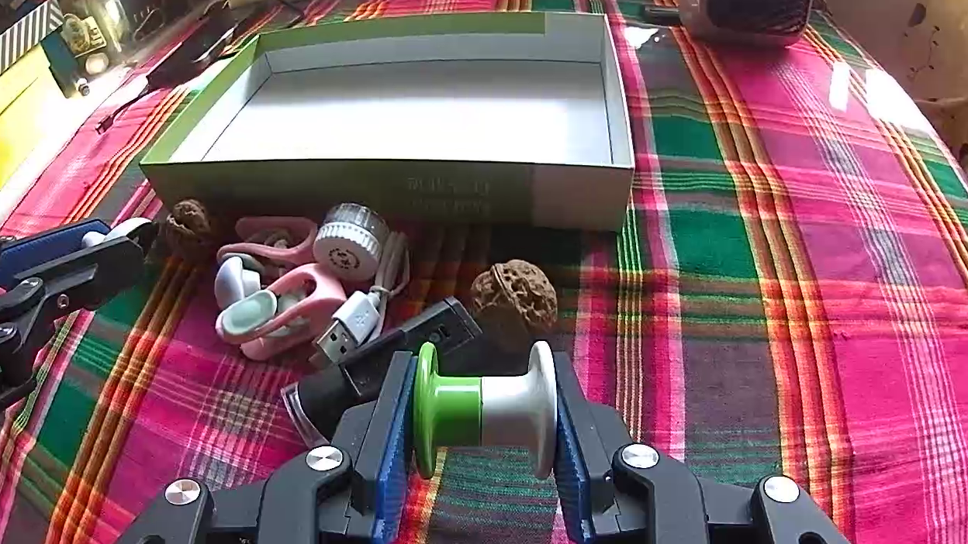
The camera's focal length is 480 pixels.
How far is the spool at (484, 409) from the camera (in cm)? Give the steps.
Actual span ≈ 3.0 cm
Endpoints: (413, 409), (556, 409)
Apparent span = 556 - 413 = 143 px
Depth = focal length × actual span / apparent span = 480 × 3.0 / 143 = 10.1 cm
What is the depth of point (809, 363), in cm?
14.3
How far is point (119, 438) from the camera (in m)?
0.144
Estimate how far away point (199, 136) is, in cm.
25.0
